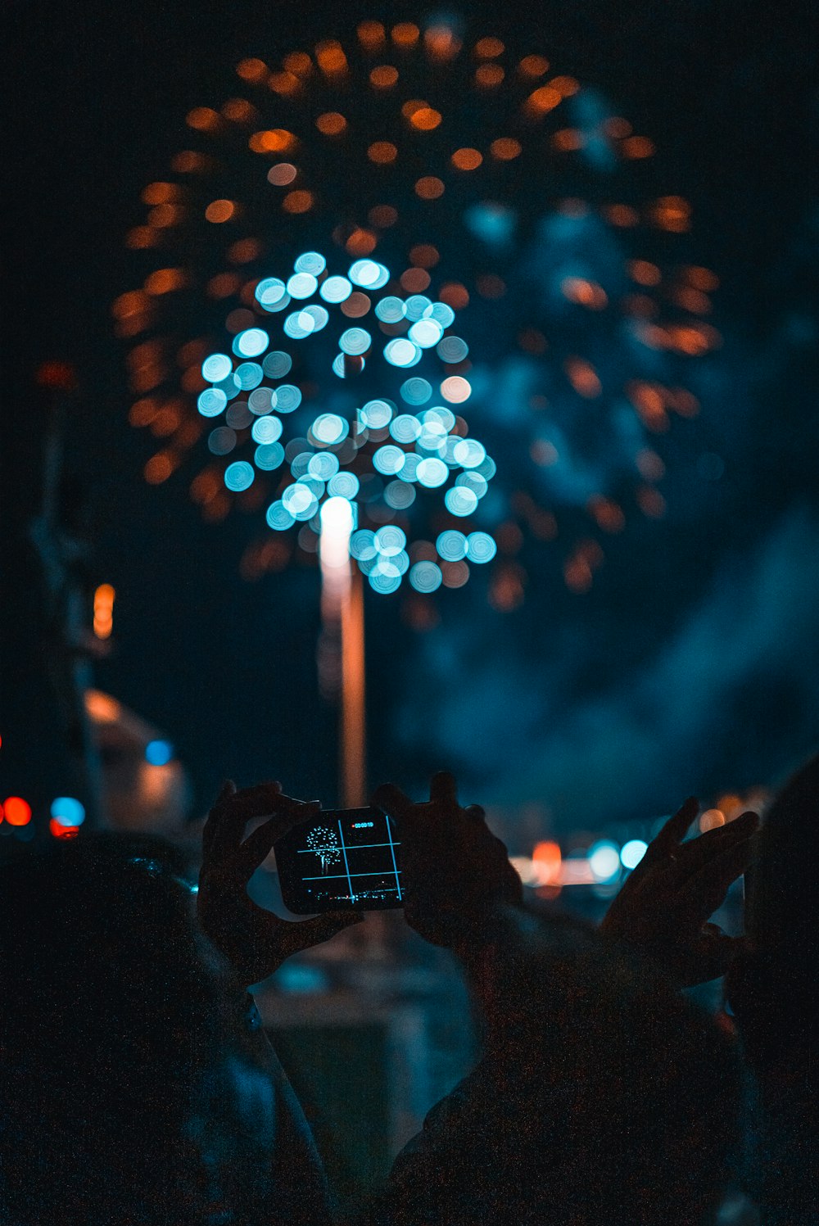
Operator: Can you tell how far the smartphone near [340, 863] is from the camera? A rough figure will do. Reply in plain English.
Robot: The camera is separated from the smartphone near [340, 863] by 155 cm.
